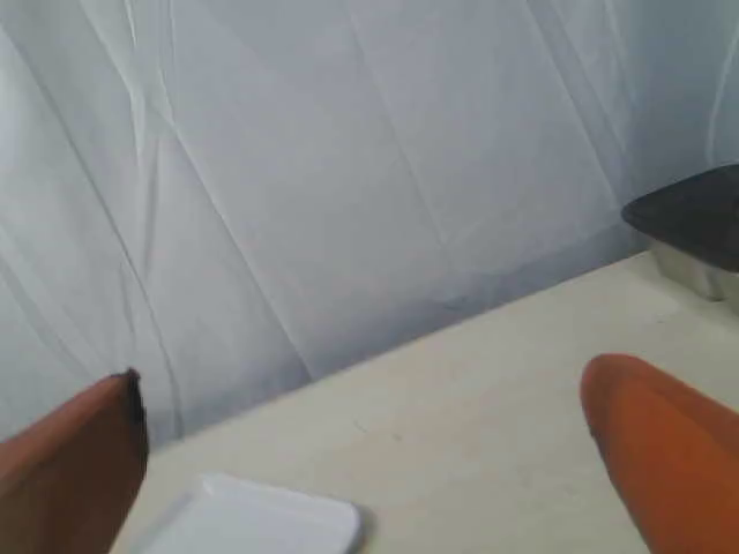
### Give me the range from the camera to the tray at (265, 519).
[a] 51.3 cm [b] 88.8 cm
a

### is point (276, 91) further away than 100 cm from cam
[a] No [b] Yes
a

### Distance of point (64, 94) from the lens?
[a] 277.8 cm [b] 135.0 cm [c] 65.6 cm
c

